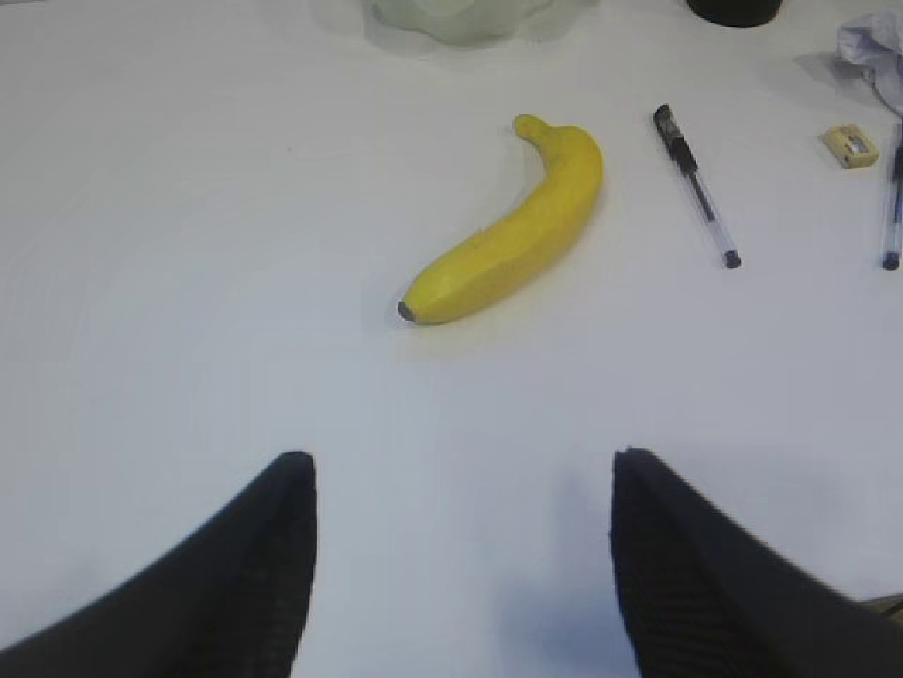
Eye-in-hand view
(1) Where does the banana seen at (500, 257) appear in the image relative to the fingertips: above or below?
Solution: Above.
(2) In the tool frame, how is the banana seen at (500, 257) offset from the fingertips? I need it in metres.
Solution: Right 0.023 m, then down 0.038 m, then forward 0.278 m.
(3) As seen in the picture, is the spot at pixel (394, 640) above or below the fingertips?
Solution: Below.
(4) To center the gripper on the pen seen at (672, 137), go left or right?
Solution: Right.
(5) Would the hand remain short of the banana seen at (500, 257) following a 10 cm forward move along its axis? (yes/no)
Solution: Yes.
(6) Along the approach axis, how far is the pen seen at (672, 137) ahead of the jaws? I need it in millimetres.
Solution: Roughly 409 mm.
